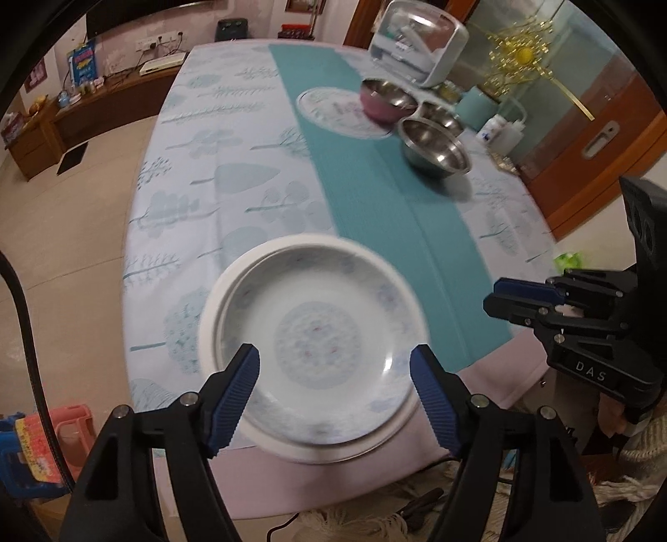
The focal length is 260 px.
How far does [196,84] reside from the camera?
14.70 inches

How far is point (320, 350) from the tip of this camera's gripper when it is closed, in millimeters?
103

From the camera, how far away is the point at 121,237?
91.1cm

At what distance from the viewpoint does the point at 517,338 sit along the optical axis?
31.8cm

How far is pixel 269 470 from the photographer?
18.5 centimetres

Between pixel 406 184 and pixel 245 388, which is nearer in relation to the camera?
pixel 245 388

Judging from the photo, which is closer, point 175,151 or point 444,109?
point 175,151

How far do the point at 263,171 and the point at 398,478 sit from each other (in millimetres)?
405

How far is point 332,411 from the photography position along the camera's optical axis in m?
0.213

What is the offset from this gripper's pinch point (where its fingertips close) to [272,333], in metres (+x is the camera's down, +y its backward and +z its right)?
(0.011, -0.092, -0.053)

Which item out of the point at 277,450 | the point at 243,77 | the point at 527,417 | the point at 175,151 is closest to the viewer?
the point at 527,417

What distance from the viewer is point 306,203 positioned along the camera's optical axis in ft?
1.010

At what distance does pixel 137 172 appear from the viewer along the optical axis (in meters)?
1.056

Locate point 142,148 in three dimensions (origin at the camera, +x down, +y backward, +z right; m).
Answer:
(-0.846, -1.121, -1.197)

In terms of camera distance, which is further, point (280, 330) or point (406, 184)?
point (406, 184)

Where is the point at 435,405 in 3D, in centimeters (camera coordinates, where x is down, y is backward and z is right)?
(4.6, -8.4, 3.9)

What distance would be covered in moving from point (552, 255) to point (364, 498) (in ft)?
2.078

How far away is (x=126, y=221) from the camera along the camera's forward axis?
946mm

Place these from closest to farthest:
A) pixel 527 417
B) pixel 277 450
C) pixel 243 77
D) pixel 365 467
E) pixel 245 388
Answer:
1. pixel 527 417
2. pixel 245 388
3. pixel 277 450
4. pixel 365 467
5. pixel 243 77

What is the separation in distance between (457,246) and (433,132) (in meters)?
0.246

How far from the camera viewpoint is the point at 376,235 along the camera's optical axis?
0.315 m

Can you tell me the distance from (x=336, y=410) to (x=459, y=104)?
81.8 centimetres

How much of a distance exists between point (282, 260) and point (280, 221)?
0.248 ft

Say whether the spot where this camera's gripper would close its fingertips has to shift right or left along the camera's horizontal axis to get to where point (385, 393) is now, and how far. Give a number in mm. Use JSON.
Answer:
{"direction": "right", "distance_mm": 51}

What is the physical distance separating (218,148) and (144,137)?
5.180ft

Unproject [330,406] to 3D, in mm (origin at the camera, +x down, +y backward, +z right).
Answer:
(113, -214, -1)

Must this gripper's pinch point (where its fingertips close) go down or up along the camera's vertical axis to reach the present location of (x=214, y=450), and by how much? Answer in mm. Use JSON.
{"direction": "down", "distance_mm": 18}
